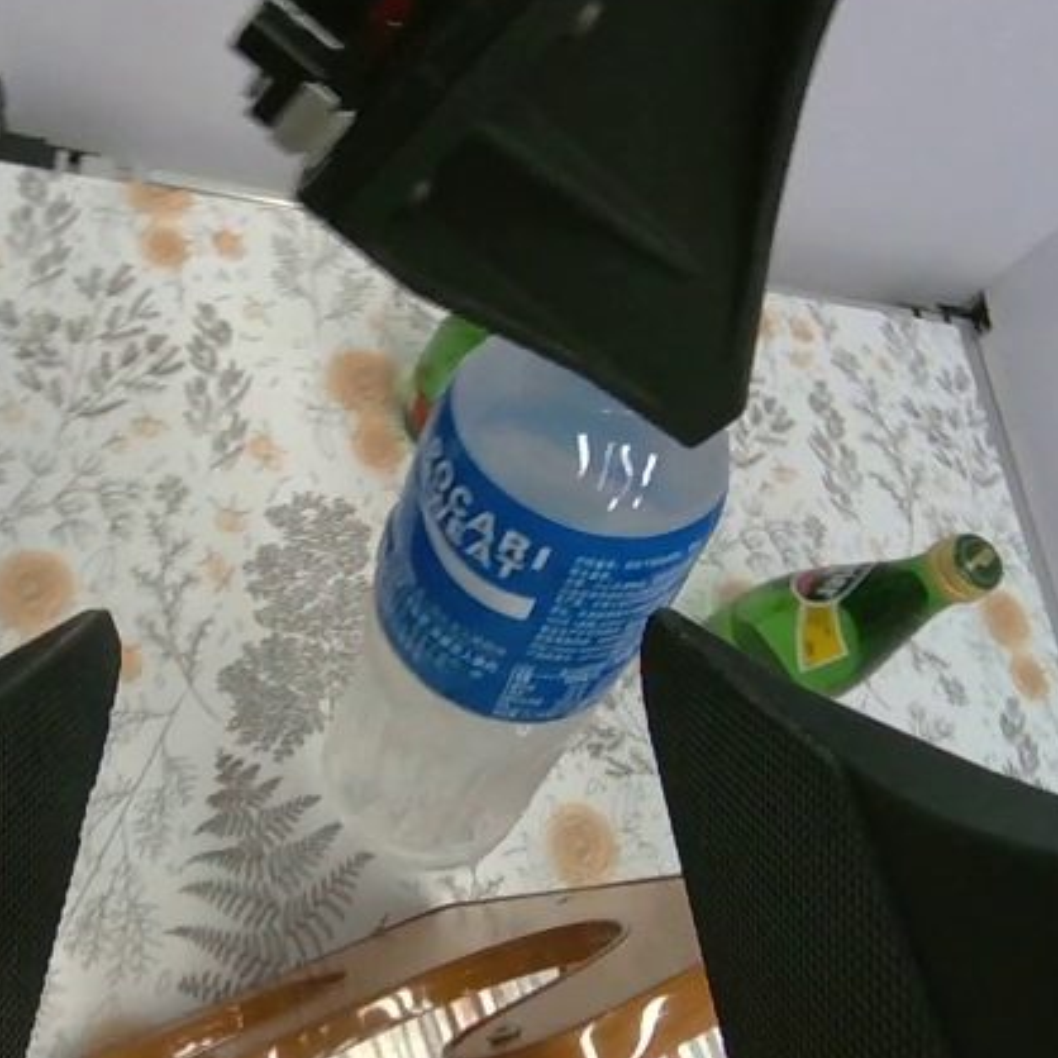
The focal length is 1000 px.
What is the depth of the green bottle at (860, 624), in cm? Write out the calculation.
Physical size: about 5.2 cm
Edges: (847, 566), (872, 672)
Apparent size = sqrt((872 - 847)^2 + (672 - 566)^2) = 109 px
Depth = focal length * physical size / apparent size = 1000 * 5.2 / 109 = 47.7 cm
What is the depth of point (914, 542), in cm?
65.7
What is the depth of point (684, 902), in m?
0.250
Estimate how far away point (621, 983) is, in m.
0.190
